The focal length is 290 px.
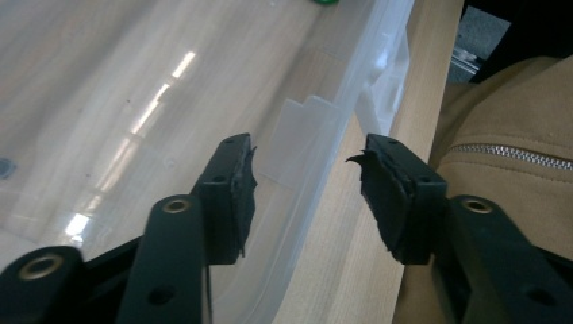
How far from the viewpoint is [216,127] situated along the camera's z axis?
0.659ft

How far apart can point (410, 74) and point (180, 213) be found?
0.806 feet

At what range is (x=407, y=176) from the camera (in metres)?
0.082

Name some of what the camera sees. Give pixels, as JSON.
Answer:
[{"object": "clear box", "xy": [303, 145]}]

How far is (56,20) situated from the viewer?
0.663 feet

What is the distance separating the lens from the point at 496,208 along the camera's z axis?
7.1cm

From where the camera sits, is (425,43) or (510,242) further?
(425,43)

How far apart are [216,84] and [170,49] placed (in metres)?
0.043

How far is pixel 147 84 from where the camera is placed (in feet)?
0.658

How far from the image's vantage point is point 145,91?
19.8 centimetres

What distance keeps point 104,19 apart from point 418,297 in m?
0.295

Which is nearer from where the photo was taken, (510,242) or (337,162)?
(510,242)

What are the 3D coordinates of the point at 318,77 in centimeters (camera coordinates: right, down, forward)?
(2.5, -6.7, 23.3)

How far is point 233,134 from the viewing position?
7.95 inches

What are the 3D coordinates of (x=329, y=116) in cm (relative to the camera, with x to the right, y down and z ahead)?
(1.6, -1.7, 11.2)

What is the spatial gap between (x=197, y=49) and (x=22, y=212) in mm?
149

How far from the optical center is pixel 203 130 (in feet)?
0.650

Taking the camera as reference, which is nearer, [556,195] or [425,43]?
[556,195]
